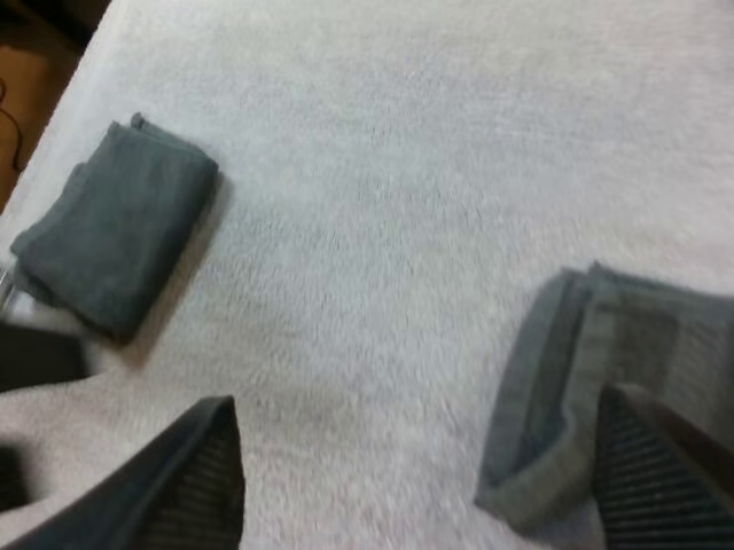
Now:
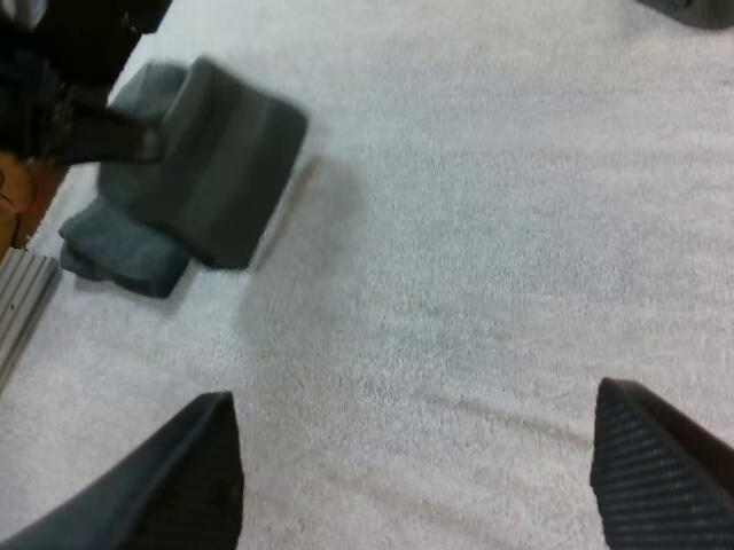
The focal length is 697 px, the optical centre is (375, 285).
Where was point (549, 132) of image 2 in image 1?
[628, 201]
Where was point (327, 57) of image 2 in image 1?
[340, 44]
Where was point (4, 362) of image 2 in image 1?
out of view
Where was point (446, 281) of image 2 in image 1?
[475, 393]
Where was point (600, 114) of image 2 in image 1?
[702, 185]
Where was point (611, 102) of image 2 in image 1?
[719, 170]
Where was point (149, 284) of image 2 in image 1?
[111, 332]
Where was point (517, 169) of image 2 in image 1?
[580, 248]
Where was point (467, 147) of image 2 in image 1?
[513, 204]
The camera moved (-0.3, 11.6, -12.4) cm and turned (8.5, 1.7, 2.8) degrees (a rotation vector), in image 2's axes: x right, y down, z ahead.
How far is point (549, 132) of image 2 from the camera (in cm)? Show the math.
In image 1: (628, 201)
Lens distortion: small
Without the rotation = (628, 201) rotated by (-8.5, -1.7, -2.8) degrees = (601, 294)
Parallax in y = 294 - 132 = 162 px
Pixels from centre = 294 - 285 = 9 px
Depth = (focal length * move down - pixels from centre * move ahead) / parallax = (697 * 11.6 - 9 * (-12.4)) / 162 = (8085.2 - (-111.6)) / 162 = 8196.8 / 162 = 50.6 cm
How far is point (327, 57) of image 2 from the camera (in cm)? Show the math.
In image 1: (340, 44)
Lens distortion: small
Without the rotation = (340, 44) rotated by (-8.5, -1.7, -2.8) degrees = (312, 157)
Parallax in y = 157 - 57 = 100 px
Pixels from centre = 157 - 285 = -128 px
Depth = (focal length * move down - pixels from centre * move ahead) / parallax = (697 * 11.6 - (-128) * (-12.4)) / 100 = (8085.2 - 1587.2) / 100 = 6498 / 100 = 65.0 cm
